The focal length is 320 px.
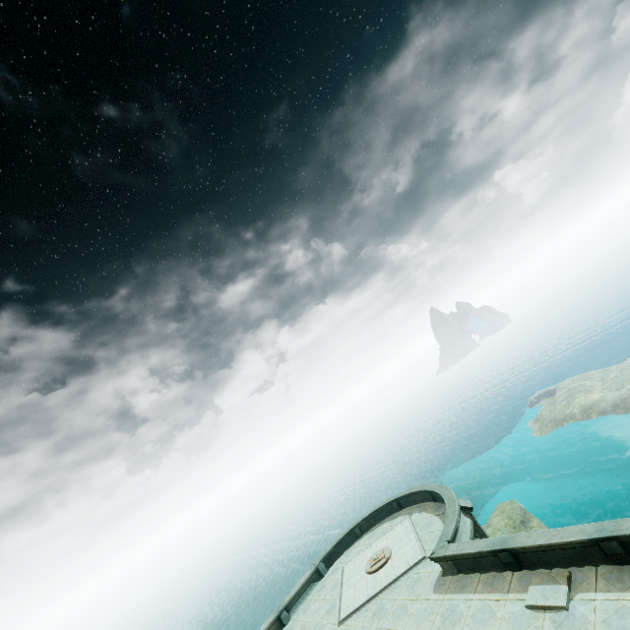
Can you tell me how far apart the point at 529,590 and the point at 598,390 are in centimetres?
4405

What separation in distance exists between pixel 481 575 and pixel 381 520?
498 inches

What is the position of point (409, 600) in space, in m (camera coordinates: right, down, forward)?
(4.30, 13.07, 14.40)

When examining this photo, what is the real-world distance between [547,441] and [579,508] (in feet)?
38.6

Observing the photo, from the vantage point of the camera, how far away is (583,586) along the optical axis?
32.3 ft

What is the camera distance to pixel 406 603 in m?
14.4

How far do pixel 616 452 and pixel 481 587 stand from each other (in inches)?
1383

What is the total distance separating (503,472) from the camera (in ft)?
151

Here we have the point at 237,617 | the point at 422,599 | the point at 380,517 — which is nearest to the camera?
the point at 422,599

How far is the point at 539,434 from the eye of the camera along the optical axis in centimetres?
4406

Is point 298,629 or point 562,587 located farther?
point 298,629

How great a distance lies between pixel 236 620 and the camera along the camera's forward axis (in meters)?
78.2

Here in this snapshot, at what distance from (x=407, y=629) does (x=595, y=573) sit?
7.59 m

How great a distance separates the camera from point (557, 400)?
153ft

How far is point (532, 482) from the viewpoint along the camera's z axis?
36812mm

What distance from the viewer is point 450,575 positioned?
14094 mm

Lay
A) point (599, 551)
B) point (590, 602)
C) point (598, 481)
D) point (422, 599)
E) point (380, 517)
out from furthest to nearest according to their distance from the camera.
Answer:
1. point (598, 481)
2. point (380, 517)
3. point (422, 599)
4. point (599, 551)
5. point (590, 602)

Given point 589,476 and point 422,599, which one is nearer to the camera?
point 422,599

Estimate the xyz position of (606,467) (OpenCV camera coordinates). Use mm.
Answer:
(31677, 16506, 34188)

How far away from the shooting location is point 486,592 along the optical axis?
12.0m

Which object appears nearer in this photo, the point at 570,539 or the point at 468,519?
the point at 570,539

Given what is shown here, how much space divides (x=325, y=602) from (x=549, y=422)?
40.9 metres

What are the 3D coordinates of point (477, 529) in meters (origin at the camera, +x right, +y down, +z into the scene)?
(8.93, 11.74, 17.27)
